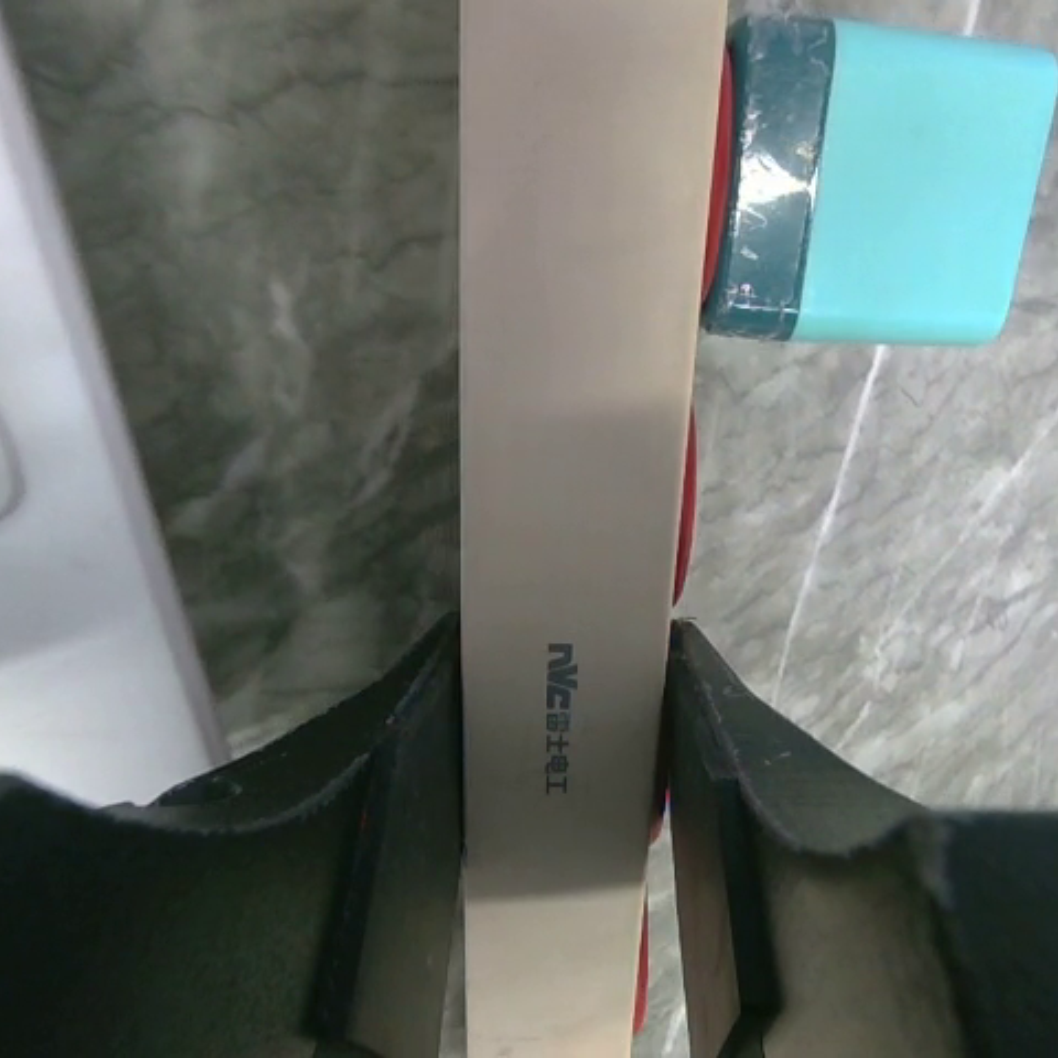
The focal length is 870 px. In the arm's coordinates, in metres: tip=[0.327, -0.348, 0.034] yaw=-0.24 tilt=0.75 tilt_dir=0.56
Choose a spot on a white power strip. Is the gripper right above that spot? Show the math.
White power strip: at (51, 655)
Spot straight below the gripper: (517, 590)
Offset right in the picture ~ -0.074 m
Offset up in the picture ~ 0.021 m (measured parallel to the ground, though from here the point appears below the landing spot)
Picture right, in the arm's axes = (cos(yaw), sin(yaw)) = (cos(-0.24), sin(-0.24)) = (0.971, -0.238)
Picture up, in the arm's axes = (-sin(yaw), cos(yaw)) = (0.238, 0.971)
Move = offset right * picture right + offset up * picture up = -0.074 * (0.971, -0.238) + 0.021 * (0.238, 0.971) = (-0.067, 0.038) m
New position = tip + move = (0.327, -0.348) + (-0.067, 0.038) = (0.260, -0.310) m
Distance to move = sqrt((-0.067)**2 + 0.038**2) = 0.077 m
Lined up (within 0.02 m)? 0.077 >= 0.02, so no
